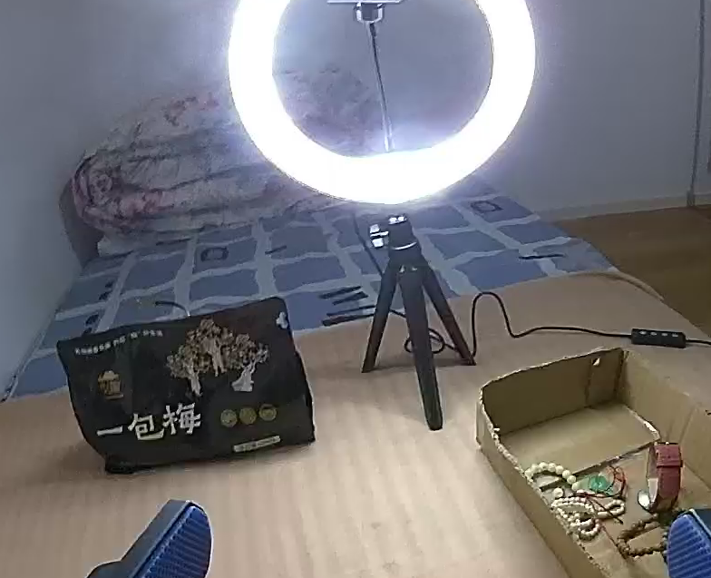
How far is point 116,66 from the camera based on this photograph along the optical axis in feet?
4.591

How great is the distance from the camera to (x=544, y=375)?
1.594 feet

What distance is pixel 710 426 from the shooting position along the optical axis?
386mm

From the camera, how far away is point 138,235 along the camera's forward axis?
121.1 cm

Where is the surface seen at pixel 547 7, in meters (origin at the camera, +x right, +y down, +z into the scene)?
(0.605, -0.967, 1.638)

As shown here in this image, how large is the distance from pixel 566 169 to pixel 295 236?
3.920 feet

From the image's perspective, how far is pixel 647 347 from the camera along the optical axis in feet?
1.962

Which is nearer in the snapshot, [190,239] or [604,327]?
[604,327]

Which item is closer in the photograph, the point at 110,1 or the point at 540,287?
the point at 540,287

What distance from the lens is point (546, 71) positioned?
1.733 metres

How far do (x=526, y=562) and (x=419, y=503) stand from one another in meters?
0.108

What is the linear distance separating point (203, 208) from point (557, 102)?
1.259m

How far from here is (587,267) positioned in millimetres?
844

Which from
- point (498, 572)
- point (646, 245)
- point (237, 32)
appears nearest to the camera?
point (498, 572)

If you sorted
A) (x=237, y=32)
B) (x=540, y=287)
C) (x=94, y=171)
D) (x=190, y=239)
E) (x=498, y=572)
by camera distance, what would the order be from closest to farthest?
(x=498, y=572) < (x=237, y=32) < (x=540, y=287) < (x=94, y=171) < (x=190, y=239)

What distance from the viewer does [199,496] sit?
482 mm

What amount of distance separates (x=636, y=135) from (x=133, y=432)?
200.1cm

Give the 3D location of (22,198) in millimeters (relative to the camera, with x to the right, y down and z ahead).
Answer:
(-650, -190, 939)

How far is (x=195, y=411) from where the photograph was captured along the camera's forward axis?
0.513m

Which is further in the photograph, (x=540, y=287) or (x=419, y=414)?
(x=540, y=287)

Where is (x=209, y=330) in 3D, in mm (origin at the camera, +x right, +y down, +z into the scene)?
(-132, 35, 495)

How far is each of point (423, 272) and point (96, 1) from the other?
1374mm

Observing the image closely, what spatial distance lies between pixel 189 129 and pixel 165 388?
80.1 cm
